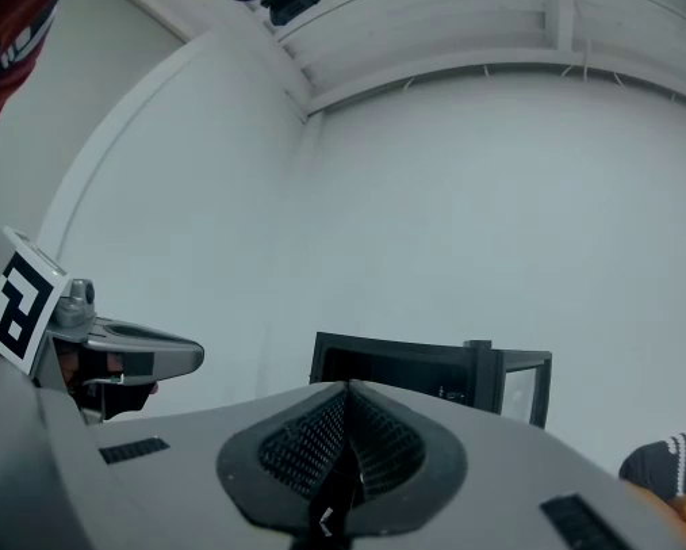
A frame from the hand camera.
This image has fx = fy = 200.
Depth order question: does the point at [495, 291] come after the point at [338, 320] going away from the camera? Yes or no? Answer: no
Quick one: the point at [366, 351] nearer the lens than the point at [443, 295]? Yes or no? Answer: yes
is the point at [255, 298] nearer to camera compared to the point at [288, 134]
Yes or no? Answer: yes
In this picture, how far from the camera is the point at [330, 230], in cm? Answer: 108.3
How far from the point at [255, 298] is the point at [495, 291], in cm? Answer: 117.0
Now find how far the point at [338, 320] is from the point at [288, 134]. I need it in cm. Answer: 142.1
